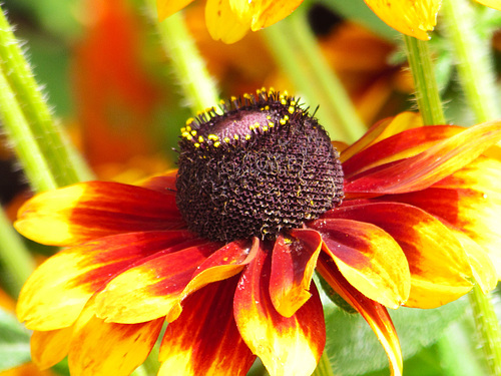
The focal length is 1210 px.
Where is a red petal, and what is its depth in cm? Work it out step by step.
Location: (95, 212)
Edge pixels: (15, 224), (175, 206)
Apparent size = sqrt((175 - 15)**2 + (224 - 206)**2) = 161 px
Actual size ~ 2.2 cm
Depth = focal length * actual size / apparent size = 1210 * 2.2 / 161 = 16.5 cm
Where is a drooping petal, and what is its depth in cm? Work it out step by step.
Location: (85, 274)
Edge pixels: (17, 314), (189, 232)
Apparent size = sqrt((189 - 17)**2 + (314 - 232)**2) = 191 px
Actual size ~ 2.4 cm
Depth = focal length * actual size / apparent size = 1210 * 2.4 / 191 = 15.2 cm
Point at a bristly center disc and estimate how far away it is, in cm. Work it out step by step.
Location: (257, 168)
Edge pixels: (176, 186), (335, 150)
Apparent size = sqrt((335 - 176)**2 + (186 - 150)**2) = 163 px
Actual size ~ 2.1 cm
Depth = focal length * actual size / apparent size = 1210 * 2.1 / 163 = 15.6 cm
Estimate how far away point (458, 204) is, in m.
0.151
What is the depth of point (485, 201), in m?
0.150
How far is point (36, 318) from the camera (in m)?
0.147
